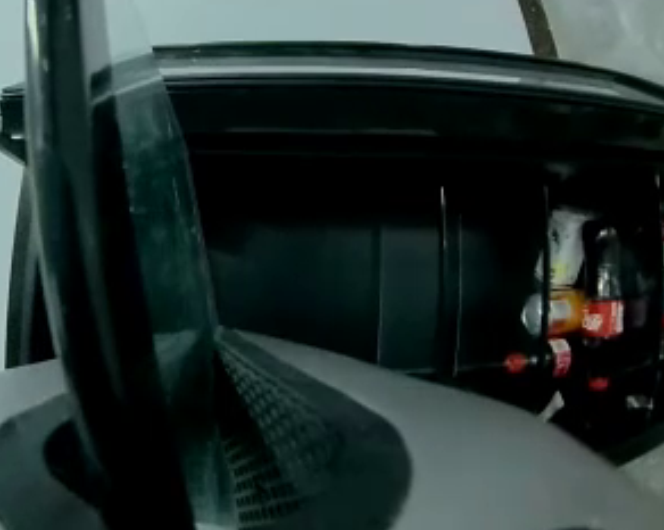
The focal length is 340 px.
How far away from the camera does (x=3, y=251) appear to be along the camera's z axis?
540mm

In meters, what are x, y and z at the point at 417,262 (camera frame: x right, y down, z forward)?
(0.142, -0.001, 0.614)

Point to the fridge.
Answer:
(389,183)

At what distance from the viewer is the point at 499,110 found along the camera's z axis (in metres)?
0.266

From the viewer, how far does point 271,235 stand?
0.564 metres

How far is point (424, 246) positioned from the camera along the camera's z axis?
614 mm

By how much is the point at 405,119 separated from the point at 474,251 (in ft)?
1.401

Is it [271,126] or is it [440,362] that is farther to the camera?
[440,362]

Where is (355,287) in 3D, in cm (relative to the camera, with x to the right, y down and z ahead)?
(3.9, 3.7, 60.0)

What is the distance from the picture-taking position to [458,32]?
687 mm

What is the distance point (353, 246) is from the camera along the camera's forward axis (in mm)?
592

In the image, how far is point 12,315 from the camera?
242 millimetres

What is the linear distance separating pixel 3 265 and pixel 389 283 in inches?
31.27

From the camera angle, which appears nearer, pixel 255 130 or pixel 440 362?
pixel 255 130

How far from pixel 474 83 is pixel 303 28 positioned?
521 millimetres

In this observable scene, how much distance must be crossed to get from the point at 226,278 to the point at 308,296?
13.7 cm

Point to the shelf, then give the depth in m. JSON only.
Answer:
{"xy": [333, 274], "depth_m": 0.590}

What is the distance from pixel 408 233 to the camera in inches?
23.90
